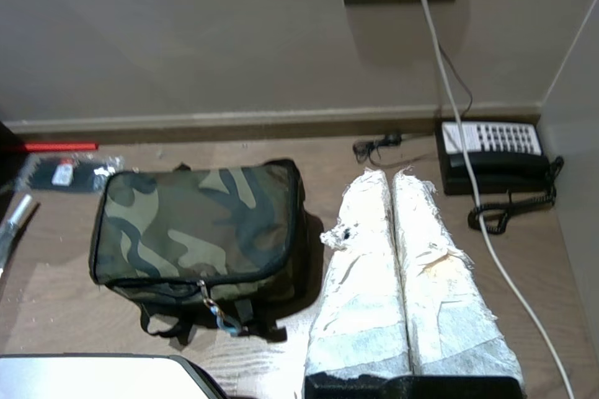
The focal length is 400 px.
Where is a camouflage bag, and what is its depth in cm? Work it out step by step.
Pixel: (199, 250)
Edge pixels: (193, 170), (202, 317)
Size in the image = sqrt((202 - 193)**2 + (317 - 170)**2) = 147 px
Physical size ~ 24.2 cm
Depth = focal length * physical size / size in the image = 400 * 24.2 / 147 = 65.9 cm
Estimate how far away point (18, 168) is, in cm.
90.3
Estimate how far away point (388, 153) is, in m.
0.89
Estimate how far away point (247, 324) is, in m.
0.72
